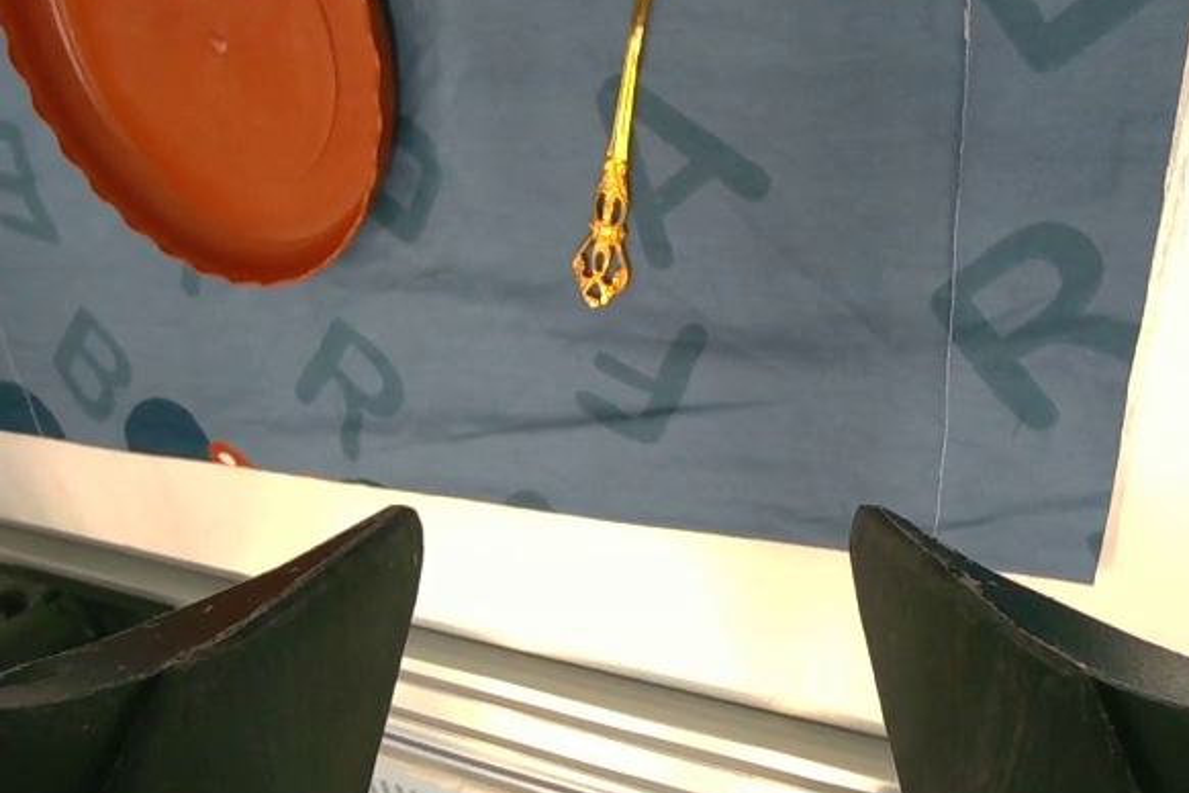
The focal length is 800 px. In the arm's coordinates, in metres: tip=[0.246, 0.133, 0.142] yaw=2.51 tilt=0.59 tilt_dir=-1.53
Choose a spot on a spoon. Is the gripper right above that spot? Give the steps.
Spoon: pixel (601, 285)
Where the gripper would land: (789, 317)
Error right in the picture ≈ -0.067 m
Error up in the picture ≈ 0.003 m
Picture right, in the arm's axes = (cos(yaw), sin(yaw)) = (cos(2.51), sin(2.51)) = (-0.807, 0.590)
Picture up, in the arm's axes = (-sin(yaw), cos(yaw)) = (-0.590, -0.807)
Move = error right × picture right + error up × picture up = -0.067 × (-0.807, 0.590) + 0.003 × (-0.590, -0.807) = (0.052, -0.042) m
Goal = tip + move = (0.246, 0.133) + (0.052, -0.042) = (0.298, 0.091) m
Length of the move = √(0.052² + (-0.042)²) = 0.067 m
Lined up (within 0.02 m)? 0.067 ≥ 0.02, so no
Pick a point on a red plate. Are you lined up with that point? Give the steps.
Red plate: pixel (201, 50)
Where the gripper would land: (789, 317)
Error right in the picture ≈ -0.226 m
Error up in the picture ≈ 0.076 m
Picture right, in the arm's axes = (cos(yaw), sin(yaw)) = (cos(2.51), sin(2.51)) = (-0.807, 0.590)
Picture up, in the arm's axes = (-sin(yaw), cos(yaw)) = (-0.590, -0.807)
Move = error right × picture right + error up × picture up = -0.226 × (-0.807, 0.590) + 0.076 × (-0.590, -0.807) = (0.138, -0.195) m
Goal = tip + move = (0.246, 0.133) + (0.138, -0.195) = (0.384, -0.062) m
Length of the move = √(0.138² + (-0.195)²) = 0.239 m
Lined up (within 0.02 m)? 0.239 ≥ 0.02, so no
